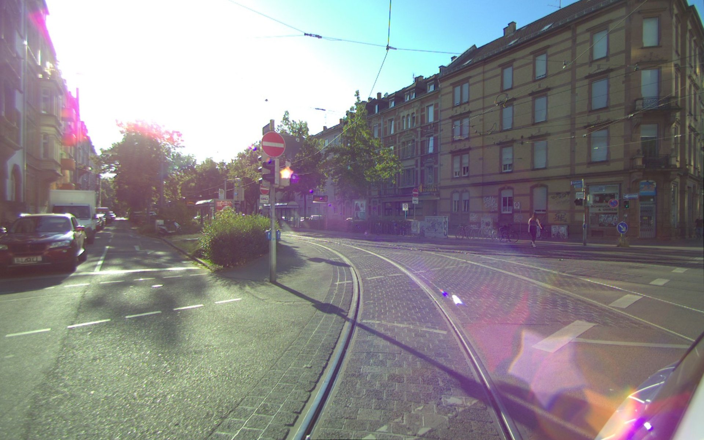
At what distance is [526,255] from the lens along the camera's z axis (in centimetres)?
1341

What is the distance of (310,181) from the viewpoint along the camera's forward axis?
45.5 m

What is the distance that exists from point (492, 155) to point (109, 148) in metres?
44.6

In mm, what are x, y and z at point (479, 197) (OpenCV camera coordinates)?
(13211, -1709, 36260)

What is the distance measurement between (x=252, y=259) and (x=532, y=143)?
28483 millimetres

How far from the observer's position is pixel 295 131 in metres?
9.24

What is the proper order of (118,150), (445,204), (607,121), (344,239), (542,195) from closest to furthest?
(344,239) < (607,121) < (542,195) < (445,204) < (118,150)

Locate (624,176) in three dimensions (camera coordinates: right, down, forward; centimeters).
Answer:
(1974, -271, 2589)

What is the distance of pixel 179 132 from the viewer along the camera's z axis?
49.0 metres

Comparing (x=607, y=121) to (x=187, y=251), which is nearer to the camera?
(x=187, y=251)

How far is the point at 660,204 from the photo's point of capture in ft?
82.9

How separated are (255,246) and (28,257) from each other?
6144 mm

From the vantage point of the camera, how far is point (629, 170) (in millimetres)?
25652

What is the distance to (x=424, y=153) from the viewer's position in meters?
43.0

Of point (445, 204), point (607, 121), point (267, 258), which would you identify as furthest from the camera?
point (445, 204)

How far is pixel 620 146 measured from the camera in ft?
85.6

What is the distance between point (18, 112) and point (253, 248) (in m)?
25.4

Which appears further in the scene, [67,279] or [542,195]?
[542,195]

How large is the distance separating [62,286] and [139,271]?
2.20m

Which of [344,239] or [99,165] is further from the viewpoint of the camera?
[99,165]

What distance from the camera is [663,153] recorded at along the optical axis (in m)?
25.0

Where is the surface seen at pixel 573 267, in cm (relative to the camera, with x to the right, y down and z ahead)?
(631, 140, 1014)

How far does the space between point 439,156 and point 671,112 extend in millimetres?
20142
